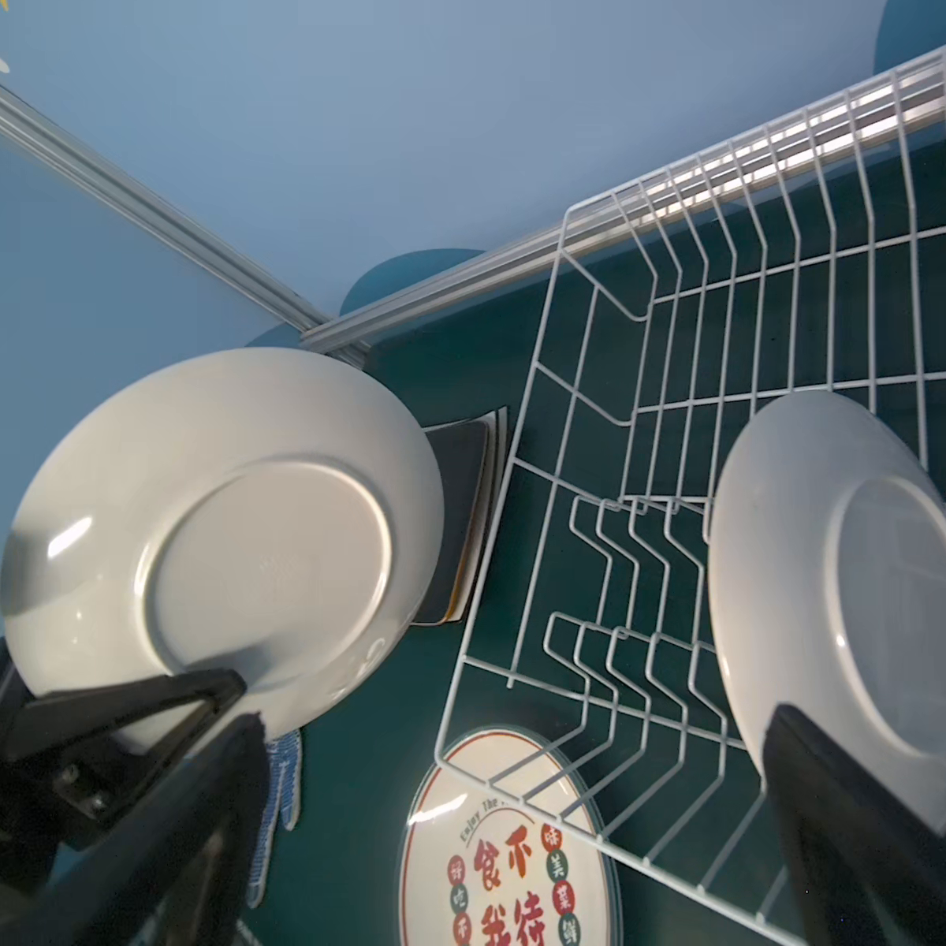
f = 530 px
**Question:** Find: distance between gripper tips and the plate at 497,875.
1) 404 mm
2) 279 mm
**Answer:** 1

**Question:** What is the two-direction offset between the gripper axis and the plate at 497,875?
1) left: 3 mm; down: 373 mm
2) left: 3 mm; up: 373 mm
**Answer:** 1

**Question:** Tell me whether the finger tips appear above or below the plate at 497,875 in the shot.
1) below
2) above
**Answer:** 2

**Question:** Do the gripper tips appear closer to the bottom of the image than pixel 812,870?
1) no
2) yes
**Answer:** 1

